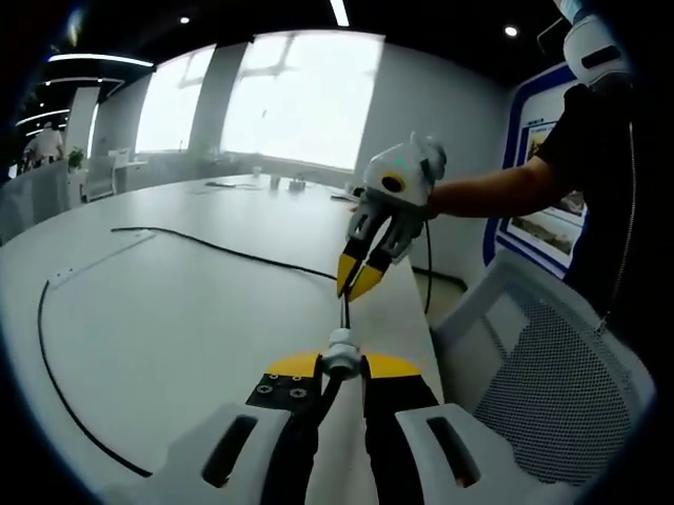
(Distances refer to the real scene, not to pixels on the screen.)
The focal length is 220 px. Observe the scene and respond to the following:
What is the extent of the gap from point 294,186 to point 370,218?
3.696 ft

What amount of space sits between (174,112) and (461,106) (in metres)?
4.027

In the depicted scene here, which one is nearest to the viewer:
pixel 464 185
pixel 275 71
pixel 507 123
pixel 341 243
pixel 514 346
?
pixel 514 346

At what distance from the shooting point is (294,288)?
33.6 cm

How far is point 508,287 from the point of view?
23.0cm

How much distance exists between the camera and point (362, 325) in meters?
0.289

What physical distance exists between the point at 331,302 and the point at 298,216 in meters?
0.477

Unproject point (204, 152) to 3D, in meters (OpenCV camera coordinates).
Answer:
(-1.818, -1.372, 2.343)

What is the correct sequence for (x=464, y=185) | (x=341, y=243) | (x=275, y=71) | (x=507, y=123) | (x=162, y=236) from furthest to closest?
(x=275, y=71) → (x=507, y=123) → (x=341, y=243) → (x=162, y=236) → (x=464, y=185)

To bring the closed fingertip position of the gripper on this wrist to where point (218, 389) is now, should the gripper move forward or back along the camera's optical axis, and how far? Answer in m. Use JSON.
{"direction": "forward", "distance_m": 0.035}

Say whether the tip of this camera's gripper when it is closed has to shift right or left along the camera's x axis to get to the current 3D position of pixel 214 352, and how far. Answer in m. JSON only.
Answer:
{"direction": "left", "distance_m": 0.134}

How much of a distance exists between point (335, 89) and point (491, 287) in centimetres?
251.9

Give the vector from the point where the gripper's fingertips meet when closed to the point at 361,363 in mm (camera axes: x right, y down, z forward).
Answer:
(7, -2, -10)

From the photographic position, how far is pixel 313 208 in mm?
895

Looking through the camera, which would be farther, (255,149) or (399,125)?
(255,149)

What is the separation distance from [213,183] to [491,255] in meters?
2.359

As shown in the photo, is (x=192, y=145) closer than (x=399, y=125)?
No

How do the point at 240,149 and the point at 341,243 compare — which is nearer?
the point at 341,243

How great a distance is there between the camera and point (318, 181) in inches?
91.67

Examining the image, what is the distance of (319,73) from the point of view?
188.9 centimetres

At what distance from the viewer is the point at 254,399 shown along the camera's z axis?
0.066 metres

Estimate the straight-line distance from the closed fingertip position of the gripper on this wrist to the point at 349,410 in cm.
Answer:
9.8

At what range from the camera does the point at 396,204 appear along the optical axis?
25.5cm

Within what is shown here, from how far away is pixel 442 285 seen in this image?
91.77 inches

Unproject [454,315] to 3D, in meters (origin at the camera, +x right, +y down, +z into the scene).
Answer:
(0.165, 0.088, 0.287)

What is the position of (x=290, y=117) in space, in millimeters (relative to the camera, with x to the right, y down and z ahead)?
(-577, -1561, 2140)

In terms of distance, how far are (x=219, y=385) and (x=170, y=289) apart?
0.175m
